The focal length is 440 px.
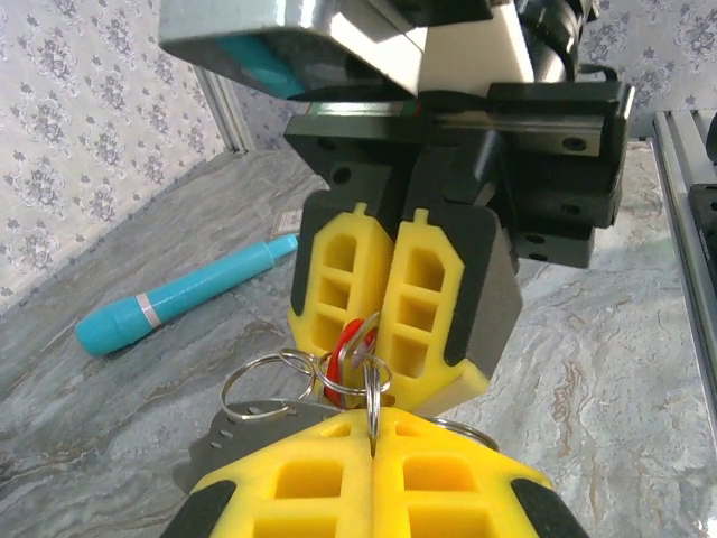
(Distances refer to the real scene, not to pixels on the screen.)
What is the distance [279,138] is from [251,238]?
38.5 centimetres

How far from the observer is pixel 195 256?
0.552 meters

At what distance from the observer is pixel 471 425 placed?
0.985 feet

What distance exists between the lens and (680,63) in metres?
0.559

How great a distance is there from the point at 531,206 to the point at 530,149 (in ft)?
0.071

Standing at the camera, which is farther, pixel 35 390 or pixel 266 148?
pixel 266 148

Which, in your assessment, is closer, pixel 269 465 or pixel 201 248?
pixel 269 465

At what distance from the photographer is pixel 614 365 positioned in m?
0.313

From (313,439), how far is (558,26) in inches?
5.50

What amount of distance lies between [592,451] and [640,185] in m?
0.332

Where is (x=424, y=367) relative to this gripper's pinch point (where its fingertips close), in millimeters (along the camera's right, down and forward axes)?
(14, -9, 23)

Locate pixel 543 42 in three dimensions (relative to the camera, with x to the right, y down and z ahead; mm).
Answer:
(55, -70, 133)

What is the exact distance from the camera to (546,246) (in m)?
0.142

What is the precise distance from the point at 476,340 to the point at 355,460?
0.165 ft

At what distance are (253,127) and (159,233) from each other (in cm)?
35.7

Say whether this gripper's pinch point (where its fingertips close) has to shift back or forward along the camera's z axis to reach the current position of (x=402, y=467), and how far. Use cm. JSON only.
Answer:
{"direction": "back", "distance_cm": 2.4}

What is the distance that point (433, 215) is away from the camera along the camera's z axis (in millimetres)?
112

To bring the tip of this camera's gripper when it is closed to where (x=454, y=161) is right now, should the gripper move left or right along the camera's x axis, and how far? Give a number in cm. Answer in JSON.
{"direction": "right", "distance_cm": 2.2}

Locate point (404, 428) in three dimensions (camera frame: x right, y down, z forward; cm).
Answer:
(0.8, 2.9, 8.1)

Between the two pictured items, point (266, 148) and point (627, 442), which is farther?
point (266, 148)

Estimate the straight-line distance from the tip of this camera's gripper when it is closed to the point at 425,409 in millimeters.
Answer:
27

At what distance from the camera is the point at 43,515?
0.313 metres

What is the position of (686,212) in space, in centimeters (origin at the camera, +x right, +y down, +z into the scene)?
(31.8, -5.7, 42.8)

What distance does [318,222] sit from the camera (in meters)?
0.129

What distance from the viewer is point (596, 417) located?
0.939 ft

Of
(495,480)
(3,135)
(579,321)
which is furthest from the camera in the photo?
(3,135)

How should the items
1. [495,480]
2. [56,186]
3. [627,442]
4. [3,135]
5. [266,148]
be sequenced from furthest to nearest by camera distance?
[266,148] > [56,186] > [3,135] > [627,442] > [495,480]
